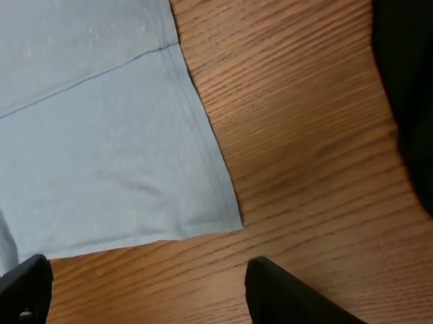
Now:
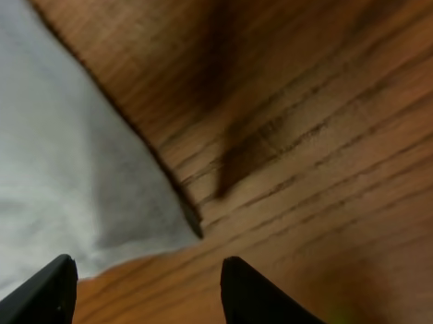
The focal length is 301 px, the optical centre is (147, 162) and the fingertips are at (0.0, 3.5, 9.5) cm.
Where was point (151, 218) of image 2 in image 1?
[223, 212]
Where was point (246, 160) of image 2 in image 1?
[270, 196]
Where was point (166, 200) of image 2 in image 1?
[231, 206]
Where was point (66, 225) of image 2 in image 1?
[177, 208]
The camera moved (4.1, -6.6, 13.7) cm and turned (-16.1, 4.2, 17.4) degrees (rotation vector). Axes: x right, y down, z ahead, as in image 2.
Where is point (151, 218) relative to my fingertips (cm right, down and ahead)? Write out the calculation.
Same point in image 1: (223, 212)
Lens distortion: small
With the camera's turn undone = (223, 212) rotated by (16.1, -4.2, -17.4) degrees = (199, 107)
Parallax in y = 107 − 218 = -111 px
Pixels from centre = 107 − 162 = -55 px
Depth = (focal length × move down − pixels from centre × move ahead) ÷ parallax = (301 × (-6.6) − (-55) × 13.7) ÷ (-111) = (-1986.6 − (-753.5)) ÷ (-111) = -1233.1 ÷ (-111) = 11.1 cm
Right of the camera = (x − centre x) × depth ÷ focal length = (151 − 147) × 11.1 ÷ 301 = 0.1 cm
Down from the camera = (y − centre y) × depth ÷ focal length = (218 − 162) × 11.1 ÷ 301 = 2.1 cm
Offset = (right, down, depth) − fingertips = (0.1, 2.1, 11.1) − (0.0, 3.5, 9.5) = (0.1, -1.4, 1.6) cm
Would closing now pinch that exact spot? no
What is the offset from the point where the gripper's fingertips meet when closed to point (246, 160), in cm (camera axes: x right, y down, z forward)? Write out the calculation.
Same point in image 1: (270, 196)
Lens distortion: small
With the camera's turn undone = (270, 196) rotated by (16.1, -4.2, -17.4) degrees = (239, 77)
Parallax in y = 77 − 160 = -83 px
Pixels from centre = 77 − 162 = -85 px
Depth = (focal length × move down − pixels from centre × move ahead) ÷ parallax = (301 × (-6.6) − (-85) × 13.7) ÷ (-83) = (-1986.6 − (-1164.5)) ÷ (-83) = -822.1 ÷ (-83) = 9.9 cm
Right of the camera = (x − centre x) × depth ÷ focal length = (246 − 147) × 9.9 ÷ 301 = 3.3 cm
Down from the camera = (y − centre y) × depth ÷ focal length = (160 − 162) × 9.9 ÷ 301 = -0.1 cm
Offset = (right, down, depth) − fingertips = (3.3, -0.1, 9.9) − (0.0, 3.5, 9.5) = (3.3, -3.6, 0.4) cm
Would closing now pinch that exact spot? no
